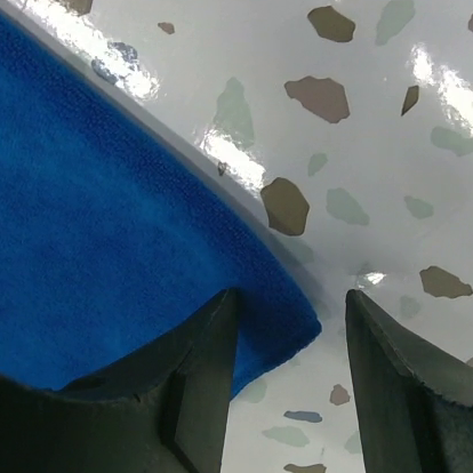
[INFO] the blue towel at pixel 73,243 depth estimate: 0.17 m
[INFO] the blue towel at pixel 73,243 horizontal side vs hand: left
